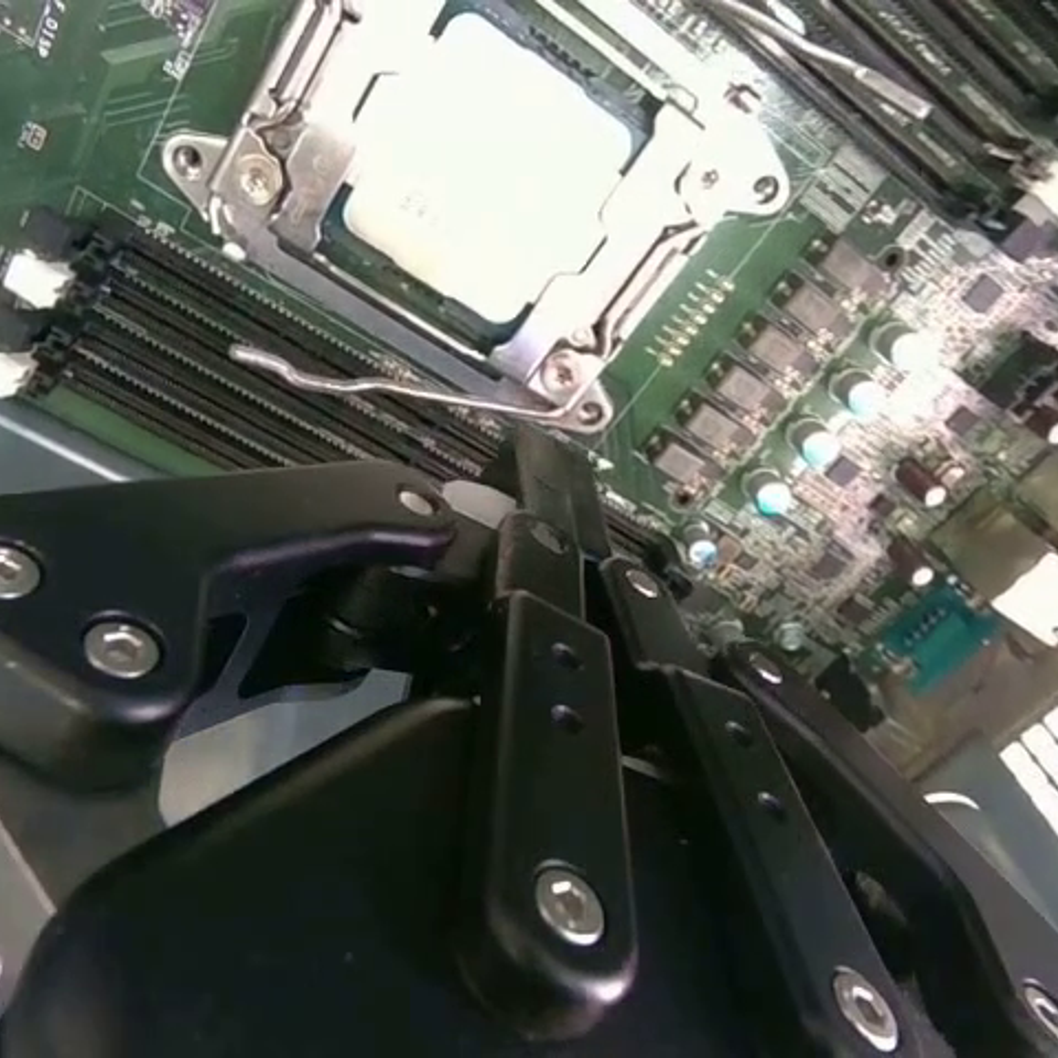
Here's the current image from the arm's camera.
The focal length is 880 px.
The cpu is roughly 2 inches across.
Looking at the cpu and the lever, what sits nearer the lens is the cpu.
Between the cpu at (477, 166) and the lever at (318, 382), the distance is 2 inches.
